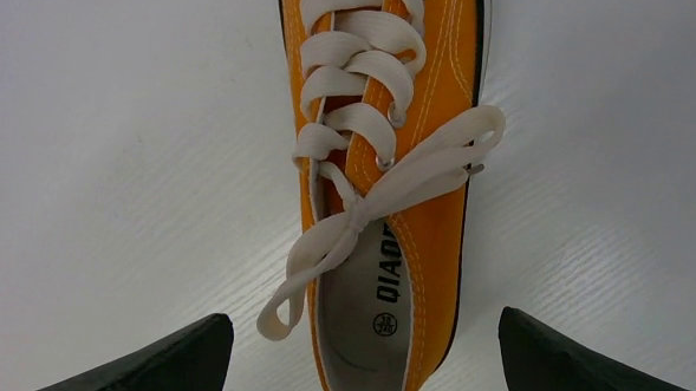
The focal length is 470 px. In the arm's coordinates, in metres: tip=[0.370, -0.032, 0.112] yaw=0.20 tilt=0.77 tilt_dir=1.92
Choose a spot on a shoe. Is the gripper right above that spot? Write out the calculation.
Shoe: pixel (386, 57)
Where the gripper would land: (390, 287)
Gap right in the picture ~ 0.006 m
Gap up in the picture ~ 0.085 m
Picture right, in the arm's axes = (cos(yaw), sin(yaw)) = (cos(0.20), sin(0.20)) = (0.980, 0.199)
Picture up, in the arm's axes = (-sin(yaw), cos(yaw)) = (-0.199, 0.980)
Move = gap right * picture right + gap up * picture up = 0.006 * (0.980, 0.199) + 0.085 * (-0.199, 0.980) = (-0.011, 0.084) m
Target = tip + move = (0.370, -0.032) + (-0.011, 0.084) = (0.359, 0.052) m
Distance to move = sqrt((-0.011)**2 + 0.084**2) = 0.085 m
Lined up (within 0.02 m)? 0.085 >= 0.02, so no
